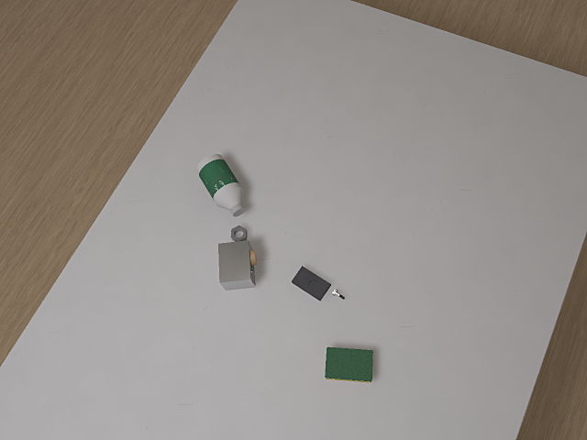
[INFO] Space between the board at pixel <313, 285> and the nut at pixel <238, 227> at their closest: 5.4 inches
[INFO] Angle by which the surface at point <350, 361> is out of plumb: 90 degrees
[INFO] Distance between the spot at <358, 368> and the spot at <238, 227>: 15.2 inches
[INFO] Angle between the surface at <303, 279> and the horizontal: 0 degrees
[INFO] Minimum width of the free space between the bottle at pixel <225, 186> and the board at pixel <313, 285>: 6.8 inches
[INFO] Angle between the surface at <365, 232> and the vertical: 90 degrees
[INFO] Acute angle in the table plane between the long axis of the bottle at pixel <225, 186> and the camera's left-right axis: 59 degrees
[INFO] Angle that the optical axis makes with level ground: 68 degrees
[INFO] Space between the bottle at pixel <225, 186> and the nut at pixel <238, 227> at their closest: 0.8 inches
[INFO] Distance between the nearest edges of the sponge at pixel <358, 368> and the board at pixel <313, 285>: 3.9 inches
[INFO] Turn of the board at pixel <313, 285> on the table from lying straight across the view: 34 degrees
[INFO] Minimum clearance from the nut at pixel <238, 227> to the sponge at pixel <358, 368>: 11.4 inches
